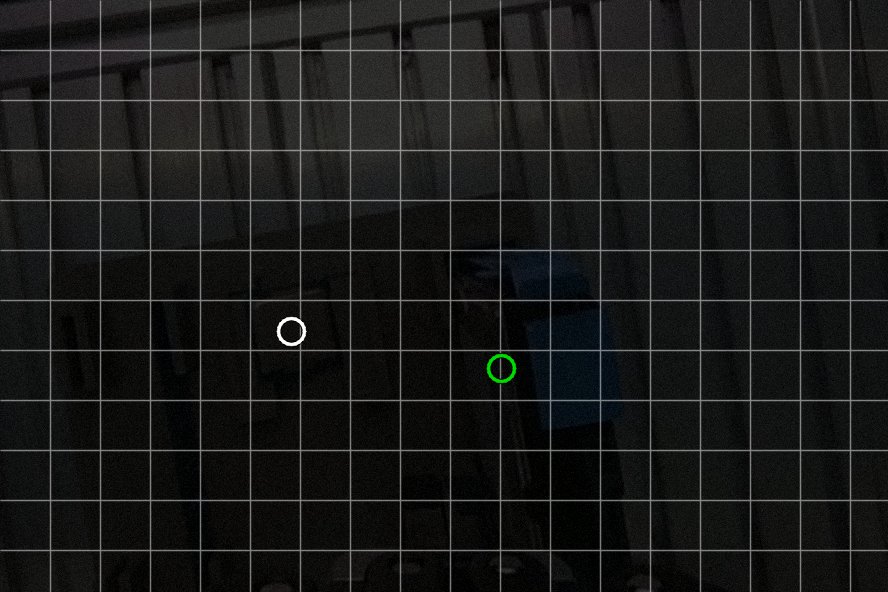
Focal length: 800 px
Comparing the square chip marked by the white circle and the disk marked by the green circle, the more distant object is the square chip.
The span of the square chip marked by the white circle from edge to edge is 31 millimetres.
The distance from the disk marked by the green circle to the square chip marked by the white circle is 139 millimetres.
